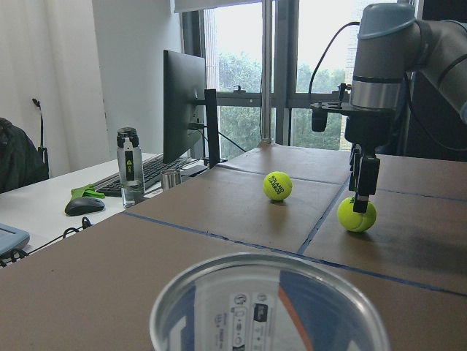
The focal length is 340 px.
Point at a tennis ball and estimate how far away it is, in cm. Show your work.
Location: (278, 186)
Opposite edges: (263, 186), (292, 186)
Size in pixels = 292 − 263 = 29 px
Real size ≈ 6.4 cm
Distance = focal length × real size / size in pixels = 340 × 6.4 / 29 = 75.0 cm
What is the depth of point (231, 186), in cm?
89.9
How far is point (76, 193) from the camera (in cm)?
109.2
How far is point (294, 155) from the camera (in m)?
1.227
